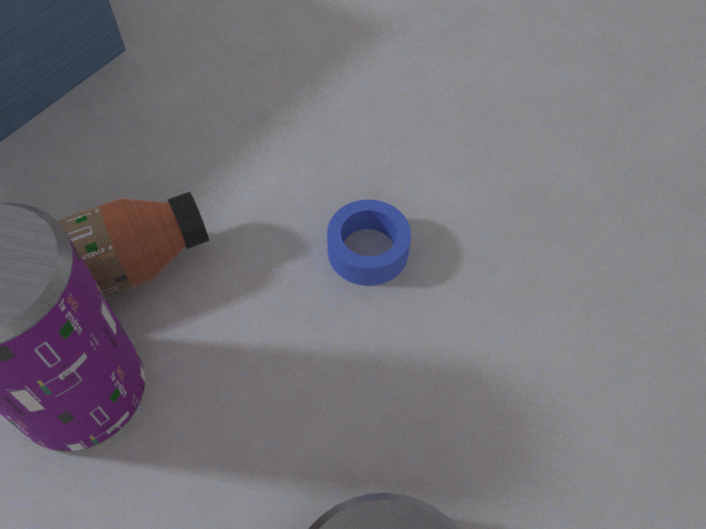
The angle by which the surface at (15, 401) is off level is 90°.
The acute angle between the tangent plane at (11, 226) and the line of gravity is 90°.
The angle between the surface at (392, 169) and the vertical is 90°.
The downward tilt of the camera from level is 57°.
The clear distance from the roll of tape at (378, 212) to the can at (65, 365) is 4.6 inches.
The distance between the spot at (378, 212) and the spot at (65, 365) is 7.6 inches.
